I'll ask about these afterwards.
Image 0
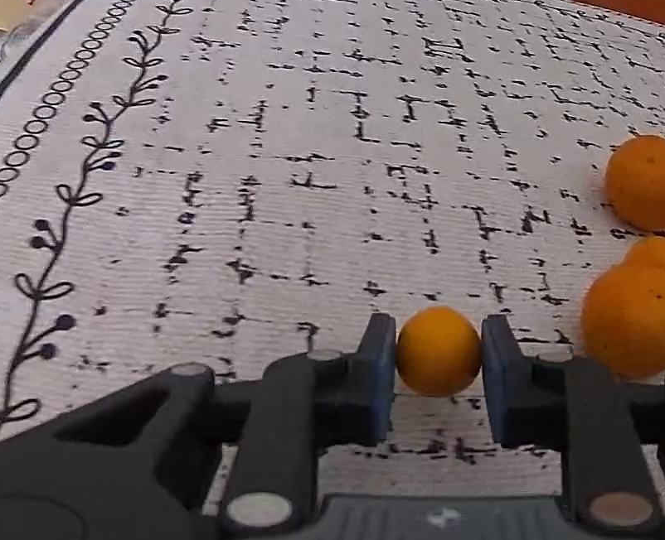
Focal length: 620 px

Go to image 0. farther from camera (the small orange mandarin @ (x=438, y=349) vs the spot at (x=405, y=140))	spot at (x=405, y=140)
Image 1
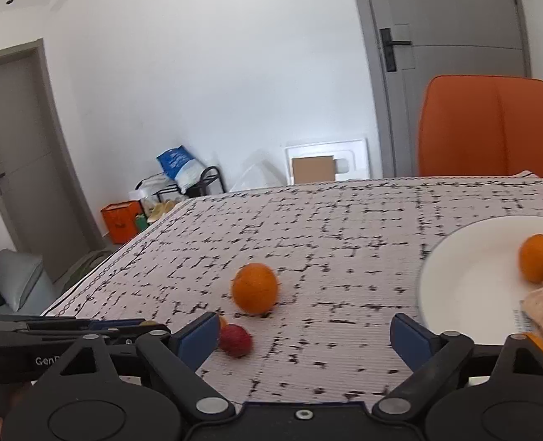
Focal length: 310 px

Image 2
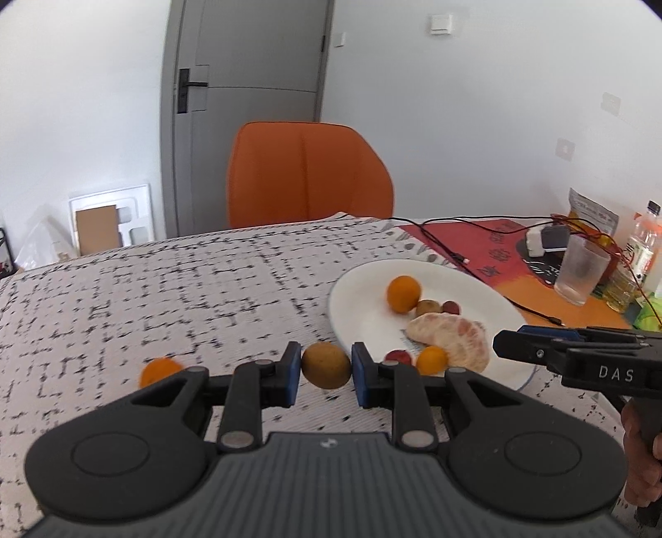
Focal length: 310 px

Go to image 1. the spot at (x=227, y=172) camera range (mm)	1996
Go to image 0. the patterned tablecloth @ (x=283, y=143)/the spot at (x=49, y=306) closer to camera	spot at (x=49, y=306)
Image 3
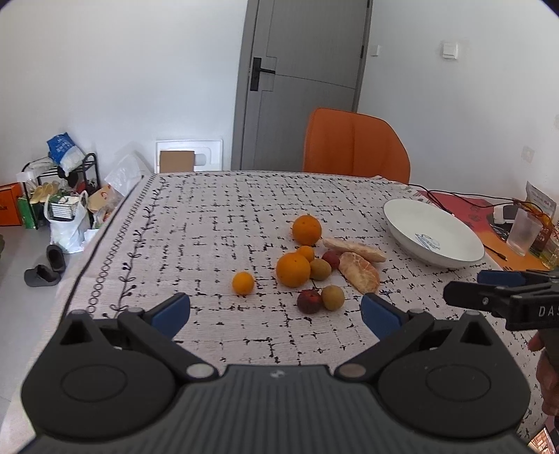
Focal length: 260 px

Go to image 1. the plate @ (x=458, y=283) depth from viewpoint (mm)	191
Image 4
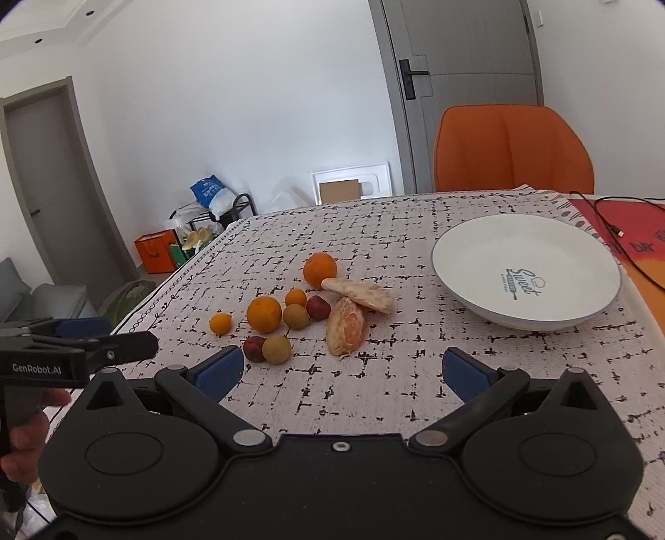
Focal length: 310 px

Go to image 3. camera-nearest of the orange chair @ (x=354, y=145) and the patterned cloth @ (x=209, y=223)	patterned cloth
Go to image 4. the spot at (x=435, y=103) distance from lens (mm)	1445
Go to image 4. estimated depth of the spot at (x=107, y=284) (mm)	2195
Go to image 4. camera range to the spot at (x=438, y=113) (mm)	1473
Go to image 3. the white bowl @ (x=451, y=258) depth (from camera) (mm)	308
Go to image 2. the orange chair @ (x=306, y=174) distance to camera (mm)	778
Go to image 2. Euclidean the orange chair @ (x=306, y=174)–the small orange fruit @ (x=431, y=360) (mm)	654
